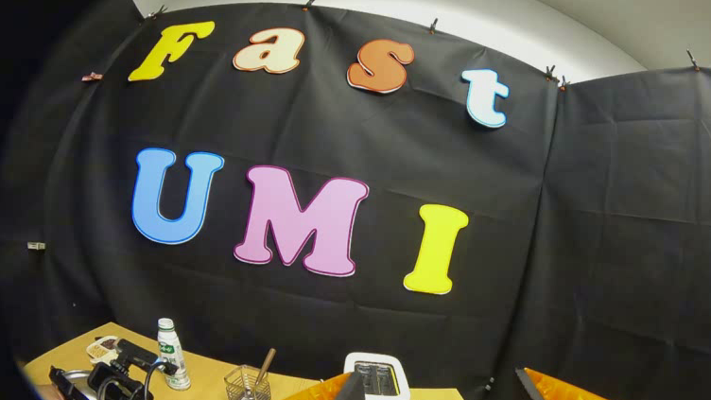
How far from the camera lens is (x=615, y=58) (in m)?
1.38

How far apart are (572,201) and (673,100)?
613 mm

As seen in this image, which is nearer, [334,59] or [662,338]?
[662,338]

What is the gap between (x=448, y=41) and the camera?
1.06 m

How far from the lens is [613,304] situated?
1.896ft

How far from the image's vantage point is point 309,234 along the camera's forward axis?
0.89 metres

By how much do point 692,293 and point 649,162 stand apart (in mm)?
496

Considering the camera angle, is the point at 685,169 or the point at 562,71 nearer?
the point at 685,169

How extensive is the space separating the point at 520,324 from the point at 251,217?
0.98 m

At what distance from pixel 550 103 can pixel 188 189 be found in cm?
143.6

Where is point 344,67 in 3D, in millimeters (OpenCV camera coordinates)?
(-69, -535, 999)

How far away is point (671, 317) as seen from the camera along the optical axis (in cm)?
38.9

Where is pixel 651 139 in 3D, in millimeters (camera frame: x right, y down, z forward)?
(921, -283, 618)

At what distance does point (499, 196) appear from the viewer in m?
0.97

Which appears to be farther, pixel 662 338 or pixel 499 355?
pixel 499 355

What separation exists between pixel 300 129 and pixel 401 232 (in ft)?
1.61

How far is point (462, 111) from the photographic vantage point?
1.00m

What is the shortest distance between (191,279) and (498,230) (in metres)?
1.04

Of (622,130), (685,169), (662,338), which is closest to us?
(662,338)

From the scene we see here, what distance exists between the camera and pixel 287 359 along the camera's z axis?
0.82 metres

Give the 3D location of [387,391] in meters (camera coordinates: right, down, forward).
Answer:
(0.034, 0.381, 0.437)

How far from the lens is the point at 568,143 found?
3.107 feet

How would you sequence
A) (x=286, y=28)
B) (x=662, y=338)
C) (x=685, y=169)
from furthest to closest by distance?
1. (x=286, y=28)
2. (x=685, y=169)
3. (x=662, y=338)
